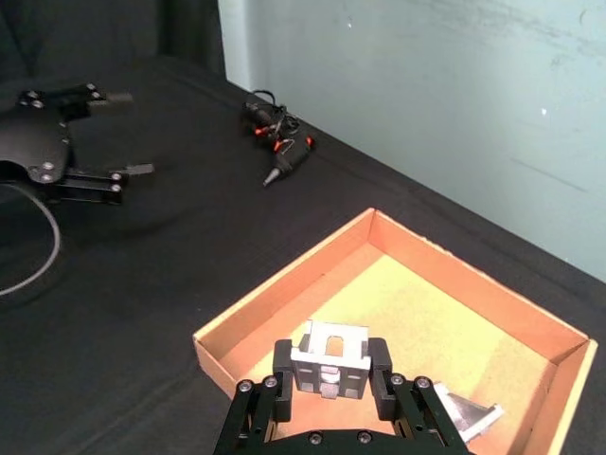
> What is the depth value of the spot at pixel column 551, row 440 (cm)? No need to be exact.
21
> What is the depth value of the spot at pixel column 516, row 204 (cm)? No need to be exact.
66
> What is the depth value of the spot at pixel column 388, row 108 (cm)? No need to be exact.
77
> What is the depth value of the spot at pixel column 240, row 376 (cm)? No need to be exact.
26
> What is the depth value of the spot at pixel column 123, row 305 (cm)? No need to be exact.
30
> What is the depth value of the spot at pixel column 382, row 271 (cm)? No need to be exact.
35
